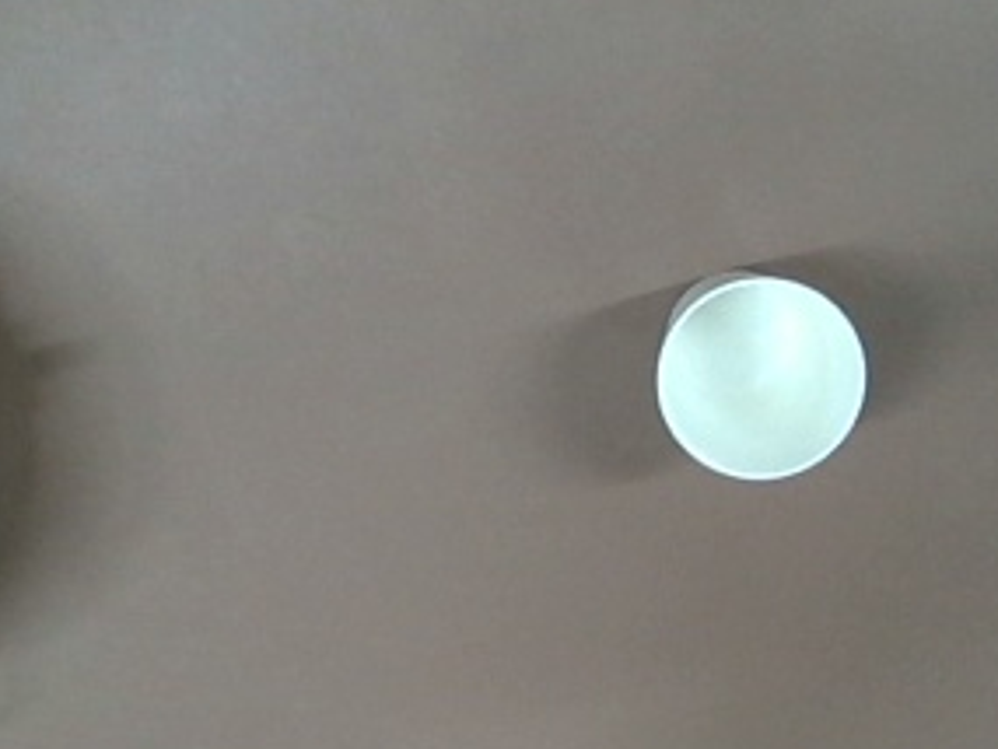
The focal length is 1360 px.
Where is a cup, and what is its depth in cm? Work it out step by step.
Position in the image: (758, 383)
Edge pixels: (658, 364), (863, 393)
Size in the image = √((863 − 658)² + (393 − 364)²) = 207 px
Real size ≈ 7.6 cm
Distance from the camera = focal length × real size / size in the image = 1360 × 7.6 / 207 = 49.9 cm
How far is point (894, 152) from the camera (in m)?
0.562
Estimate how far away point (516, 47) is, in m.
0.558
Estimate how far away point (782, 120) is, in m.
0.561
